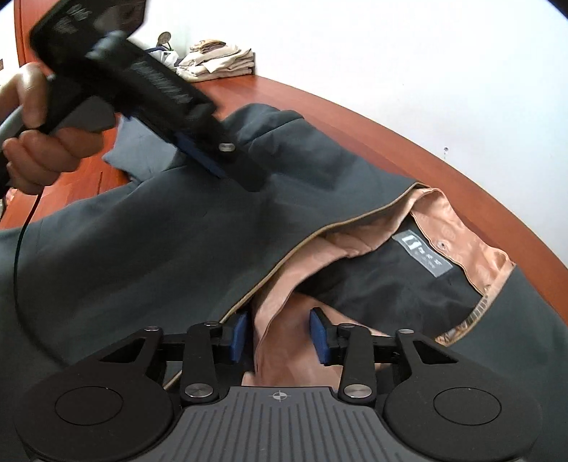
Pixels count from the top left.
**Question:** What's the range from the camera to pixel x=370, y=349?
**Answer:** about 0.075 m

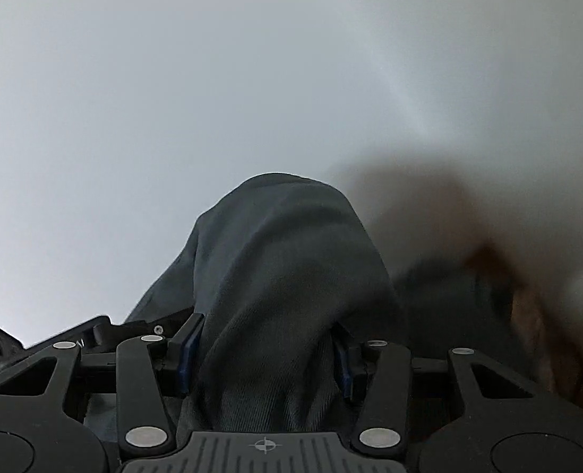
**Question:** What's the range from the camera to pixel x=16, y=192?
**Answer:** about 0.341 m

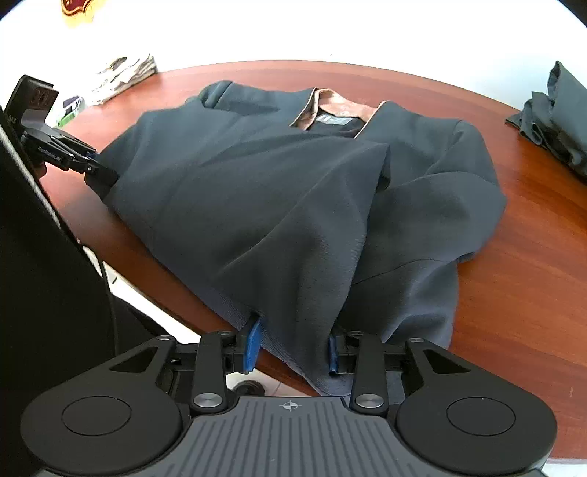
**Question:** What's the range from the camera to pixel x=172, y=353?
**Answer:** about 0.077 m

